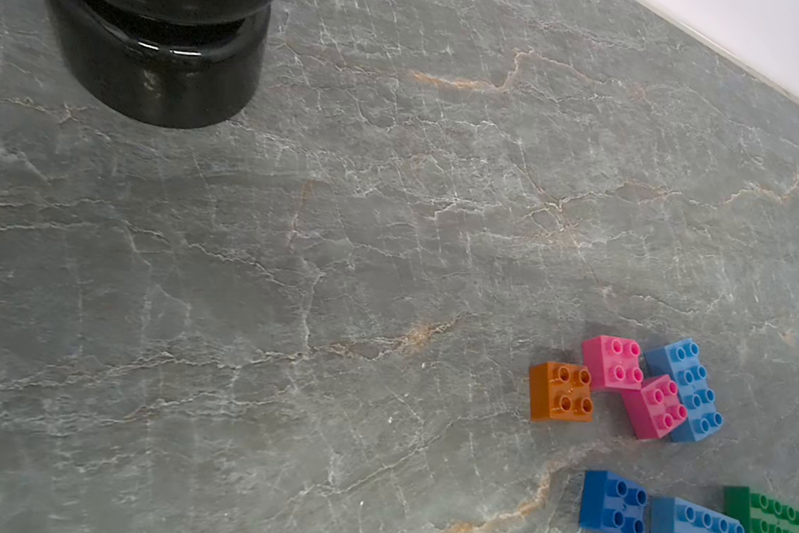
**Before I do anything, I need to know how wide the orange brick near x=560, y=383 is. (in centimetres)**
3.7

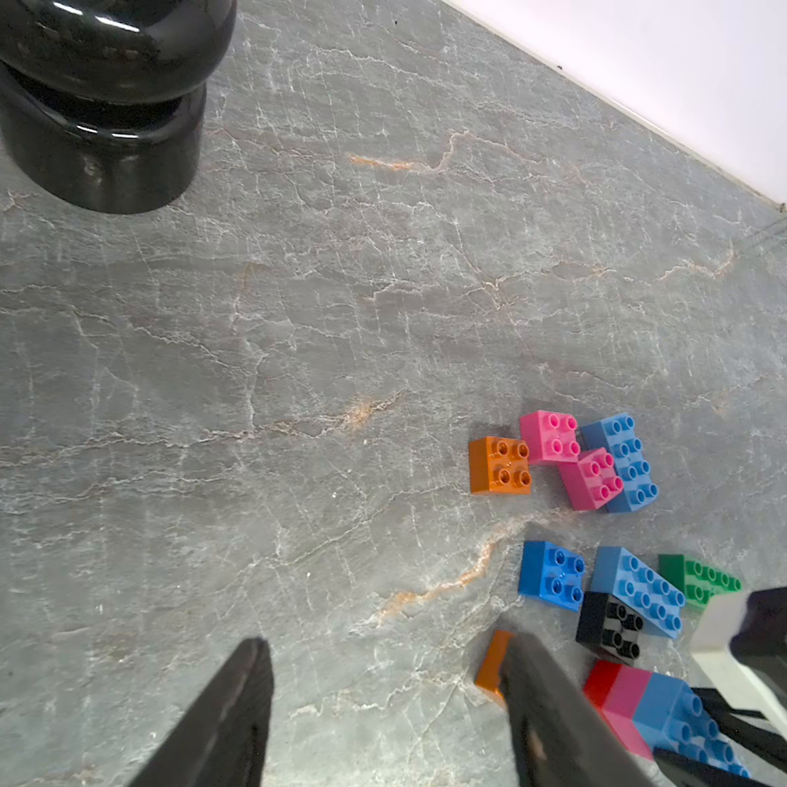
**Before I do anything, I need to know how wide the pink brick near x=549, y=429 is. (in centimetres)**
3.7

